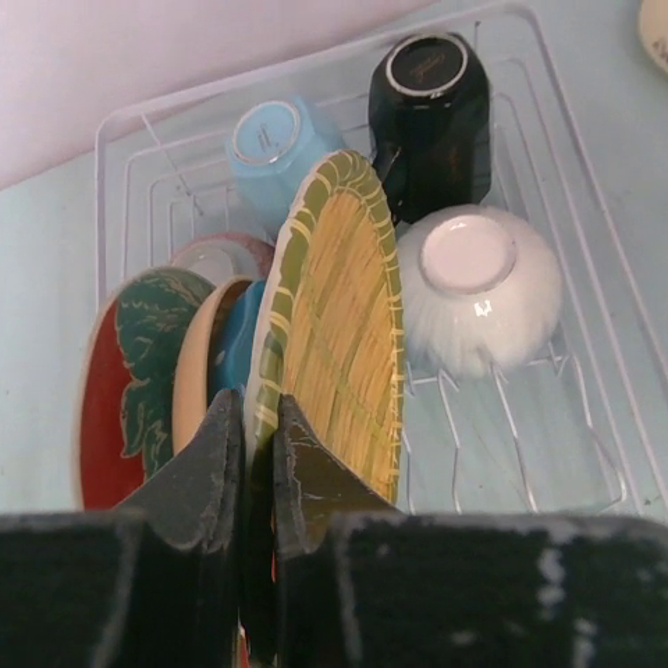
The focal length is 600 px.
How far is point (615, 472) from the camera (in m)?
0.37
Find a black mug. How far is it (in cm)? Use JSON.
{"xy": [429, 82], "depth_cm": 34.3}
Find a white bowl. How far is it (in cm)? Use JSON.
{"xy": [482, 272], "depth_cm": 34.4}
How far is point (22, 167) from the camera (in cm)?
59.1
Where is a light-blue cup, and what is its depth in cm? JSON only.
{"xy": [285, 135], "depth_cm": 36.5}
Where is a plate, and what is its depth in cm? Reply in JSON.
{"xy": [138, 334], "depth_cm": 30.2}
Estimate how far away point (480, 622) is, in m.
0.03
